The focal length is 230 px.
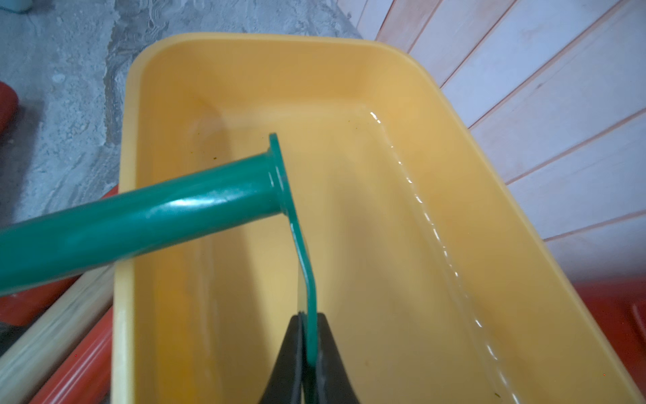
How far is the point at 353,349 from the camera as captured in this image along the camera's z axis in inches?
6.44

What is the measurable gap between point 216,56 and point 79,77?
0.164 metres

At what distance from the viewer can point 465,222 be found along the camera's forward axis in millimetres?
198

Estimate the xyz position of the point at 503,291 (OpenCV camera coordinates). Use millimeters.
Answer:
(154, 69, 179)

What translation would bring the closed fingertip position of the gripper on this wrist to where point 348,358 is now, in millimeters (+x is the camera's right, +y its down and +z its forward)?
(27, 55, 66)

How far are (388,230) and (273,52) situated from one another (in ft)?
0.554

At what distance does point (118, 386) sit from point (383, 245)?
7.16 inches

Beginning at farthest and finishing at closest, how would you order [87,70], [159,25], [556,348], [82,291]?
[159,25] > [87,70] > [556,348] > [82,291]

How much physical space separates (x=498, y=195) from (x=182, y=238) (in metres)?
0.212

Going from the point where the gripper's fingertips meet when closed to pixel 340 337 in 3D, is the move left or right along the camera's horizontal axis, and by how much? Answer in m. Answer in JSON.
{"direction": "right", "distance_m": 0.021}

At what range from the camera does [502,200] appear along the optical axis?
0.563ft

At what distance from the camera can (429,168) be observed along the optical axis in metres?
0.220

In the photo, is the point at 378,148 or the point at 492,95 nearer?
the point at 378,148

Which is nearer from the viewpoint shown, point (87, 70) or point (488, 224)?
point (488, 224)

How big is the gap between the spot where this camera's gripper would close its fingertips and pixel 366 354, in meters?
0.097

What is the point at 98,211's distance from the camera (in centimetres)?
7.4

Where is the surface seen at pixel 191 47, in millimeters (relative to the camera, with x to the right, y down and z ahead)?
(-77, -92, 147)

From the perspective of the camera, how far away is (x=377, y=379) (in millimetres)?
159

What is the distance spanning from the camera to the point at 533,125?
0.249 meters

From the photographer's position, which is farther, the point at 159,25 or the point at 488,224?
the point at 159,25

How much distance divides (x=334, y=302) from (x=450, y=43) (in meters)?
0.339

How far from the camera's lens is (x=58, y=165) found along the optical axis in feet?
0.583

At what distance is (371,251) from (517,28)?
0.274 metres

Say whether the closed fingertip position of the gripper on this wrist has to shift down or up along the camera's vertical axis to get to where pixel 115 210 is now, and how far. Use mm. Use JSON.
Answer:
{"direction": "up", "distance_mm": 47}

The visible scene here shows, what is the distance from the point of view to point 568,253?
25.1 cm

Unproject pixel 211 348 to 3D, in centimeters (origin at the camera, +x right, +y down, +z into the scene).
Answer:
(-6.2, 8.8, 14.2)

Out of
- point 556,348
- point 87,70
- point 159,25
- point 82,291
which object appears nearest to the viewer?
point 82,291
